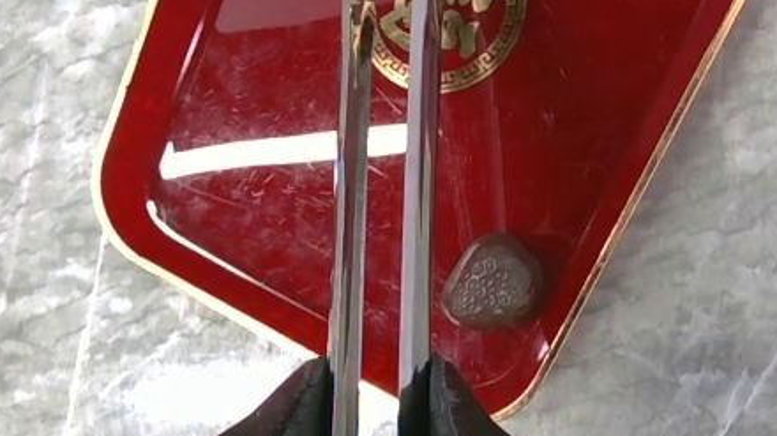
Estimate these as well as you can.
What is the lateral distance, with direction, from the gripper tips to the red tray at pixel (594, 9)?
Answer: right 63 mm
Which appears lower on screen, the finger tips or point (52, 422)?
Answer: point (52, 422)
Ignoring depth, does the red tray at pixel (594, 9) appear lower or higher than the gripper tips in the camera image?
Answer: higher
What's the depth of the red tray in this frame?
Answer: approx. 211 mm
